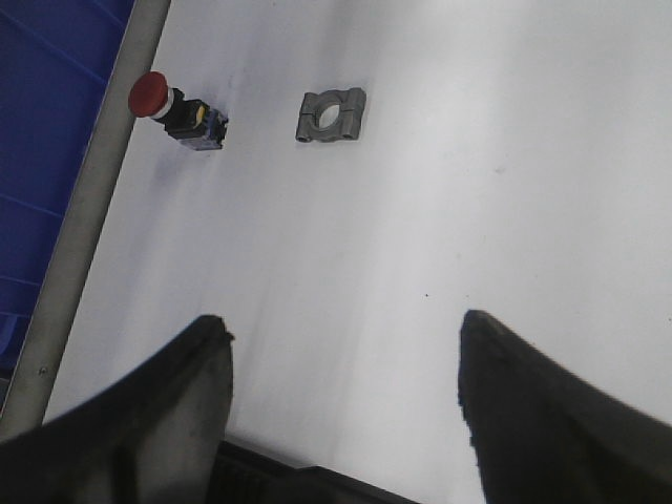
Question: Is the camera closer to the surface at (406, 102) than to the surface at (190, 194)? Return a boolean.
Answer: true

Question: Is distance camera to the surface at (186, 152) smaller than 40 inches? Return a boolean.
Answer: true

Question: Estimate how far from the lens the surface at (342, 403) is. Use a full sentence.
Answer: From the viewpoint of this photo, the surface at (342, 403) is 13 inches away.

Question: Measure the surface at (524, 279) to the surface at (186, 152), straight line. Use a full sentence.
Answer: The distance separating the surface at (524, 279) and the surface at (186, 152) is roughly 12 inches.

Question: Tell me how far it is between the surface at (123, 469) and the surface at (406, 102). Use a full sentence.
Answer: Measured in 3D, the distance from the surface at (123, 469) to the surface at (406, 102) is 13 inches.

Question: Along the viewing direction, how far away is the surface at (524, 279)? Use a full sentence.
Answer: The camera depth at the surface at (524, 279) is 11 inches.

